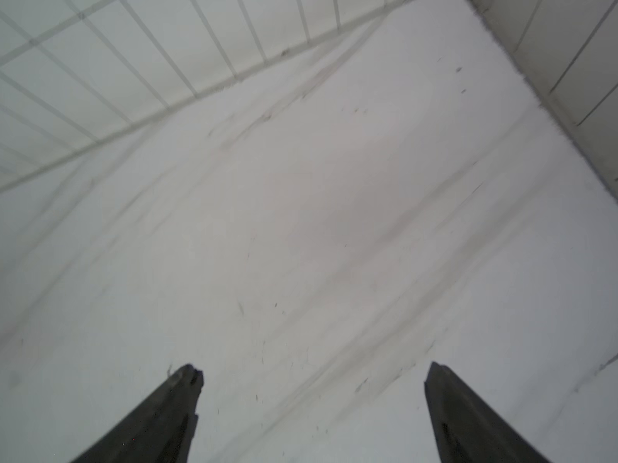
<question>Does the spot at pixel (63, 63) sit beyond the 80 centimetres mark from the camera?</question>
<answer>no</answer>
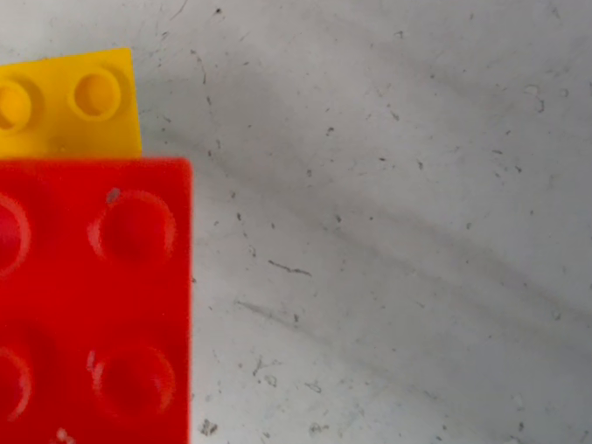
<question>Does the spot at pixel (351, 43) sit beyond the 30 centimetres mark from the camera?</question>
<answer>no</answer>
